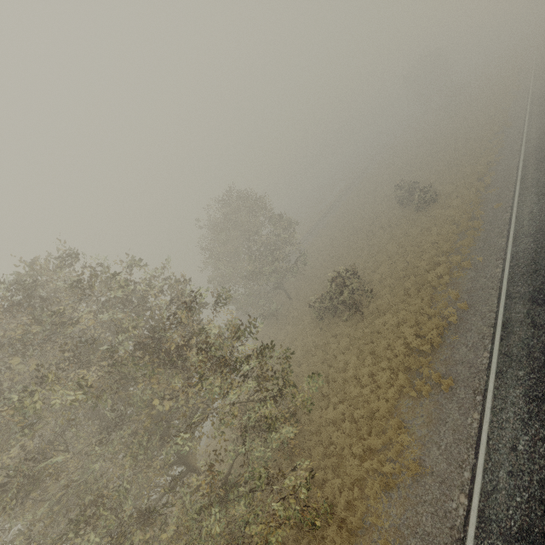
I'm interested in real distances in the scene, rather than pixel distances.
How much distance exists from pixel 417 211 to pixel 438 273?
12083 mm

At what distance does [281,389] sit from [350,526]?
5429mm

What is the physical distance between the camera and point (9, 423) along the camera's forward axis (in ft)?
25.2

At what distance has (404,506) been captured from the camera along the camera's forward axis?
9852mm

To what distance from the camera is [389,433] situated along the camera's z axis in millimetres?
11805

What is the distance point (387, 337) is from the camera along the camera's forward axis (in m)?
16.9

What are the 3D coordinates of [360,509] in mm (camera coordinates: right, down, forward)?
(3406, 9165, 10531)

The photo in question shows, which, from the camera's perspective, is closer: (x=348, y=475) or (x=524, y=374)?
(x=524, y=374)

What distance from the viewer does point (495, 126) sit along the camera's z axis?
103 feet

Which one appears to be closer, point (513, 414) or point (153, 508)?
point (153, 508)

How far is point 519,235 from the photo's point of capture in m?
16.1

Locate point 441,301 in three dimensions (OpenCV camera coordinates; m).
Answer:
(10.14, 1.76, 16.34)

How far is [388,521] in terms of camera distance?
982 cm

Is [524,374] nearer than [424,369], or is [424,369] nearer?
[524,374]

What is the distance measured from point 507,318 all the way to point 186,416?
14567 mm

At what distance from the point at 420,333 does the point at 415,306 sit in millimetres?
2601

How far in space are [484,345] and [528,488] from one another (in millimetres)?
5840

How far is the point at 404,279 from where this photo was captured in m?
20.5

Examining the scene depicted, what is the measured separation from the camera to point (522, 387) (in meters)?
10.1

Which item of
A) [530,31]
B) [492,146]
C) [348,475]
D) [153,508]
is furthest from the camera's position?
[530,31]

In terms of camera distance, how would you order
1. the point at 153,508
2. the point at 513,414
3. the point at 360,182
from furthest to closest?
1. the point at 360,182
2. the point at 513,414
3. the point at 153,508
